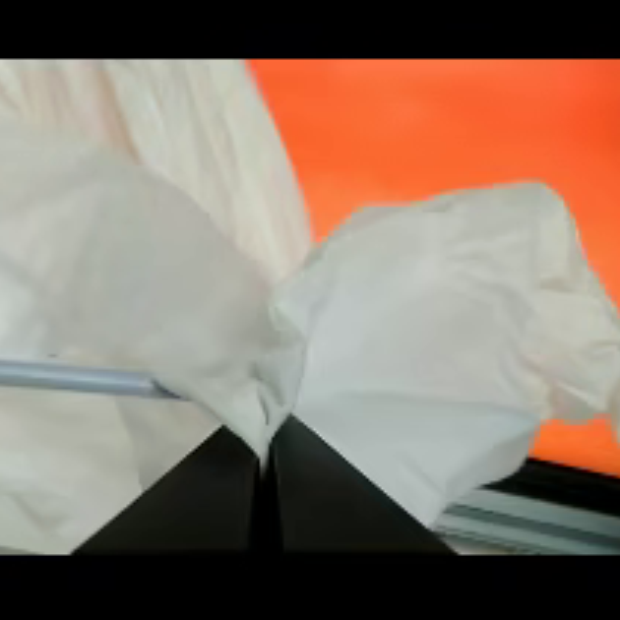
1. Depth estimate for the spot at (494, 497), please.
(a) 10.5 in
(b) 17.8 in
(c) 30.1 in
b
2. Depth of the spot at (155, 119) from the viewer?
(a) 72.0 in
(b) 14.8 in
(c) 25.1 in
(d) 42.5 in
b
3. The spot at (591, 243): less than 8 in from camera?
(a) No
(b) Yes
a
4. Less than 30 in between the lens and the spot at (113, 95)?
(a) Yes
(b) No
a
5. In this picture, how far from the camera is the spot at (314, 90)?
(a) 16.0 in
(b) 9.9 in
a
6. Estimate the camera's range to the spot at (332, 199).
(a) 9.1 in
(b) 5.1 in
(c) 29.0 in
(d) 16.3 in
d
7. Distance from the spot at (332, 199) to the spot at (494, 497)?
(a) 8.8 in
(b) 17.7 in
a
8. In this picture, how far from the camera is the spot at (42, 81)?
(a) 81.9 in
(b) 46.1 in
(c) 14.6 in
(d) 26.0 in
c
